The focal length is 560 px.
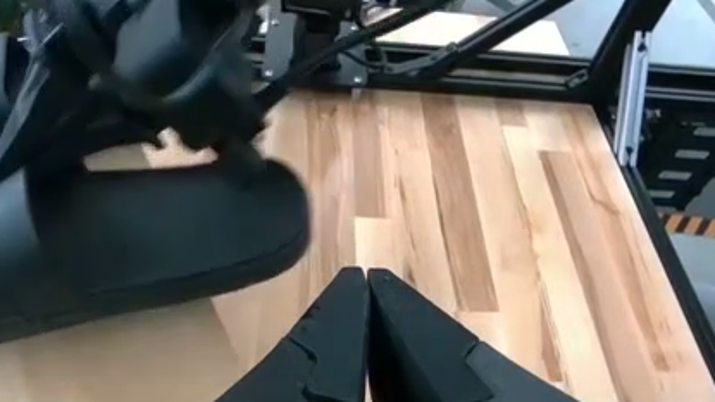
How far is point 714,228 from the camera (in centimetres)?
183.6

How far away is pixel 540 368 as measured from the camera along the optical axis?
19.64 inches

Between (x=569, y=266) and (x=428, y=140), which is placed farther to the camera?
(x=428, y=140)

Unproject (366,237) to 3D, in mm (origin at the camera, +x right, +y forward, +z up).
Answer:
(8, 565, -36)

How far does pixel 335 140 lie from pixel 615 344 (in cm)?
35.3

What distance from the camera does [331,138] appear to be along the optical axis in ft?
2.129

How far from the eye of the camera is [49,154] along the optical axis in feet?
0.790

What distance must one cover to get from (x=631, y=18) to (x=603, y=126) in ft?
0.445

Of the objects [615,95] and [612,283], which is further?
[615,95]

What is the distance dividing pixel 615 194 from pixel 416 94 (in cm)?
26.3

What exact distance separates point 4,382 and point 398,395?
0.989 ft

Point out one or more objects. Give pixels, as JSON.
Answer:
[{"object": "matte black slide sandal", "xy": [62, 237]}]

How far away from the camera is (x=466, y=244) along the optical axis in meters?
0.577

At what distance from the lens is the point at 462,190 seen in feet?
2.043

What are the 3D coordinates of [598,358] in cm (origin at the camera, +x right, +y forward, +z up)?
(21.5, 51.3, -14.1)

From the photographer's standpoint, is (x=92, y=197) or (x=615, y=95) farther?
(x=615, y=95)

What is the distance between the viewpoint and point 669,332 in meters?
0.540

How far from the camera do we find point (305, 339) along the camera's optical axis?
0.241ft
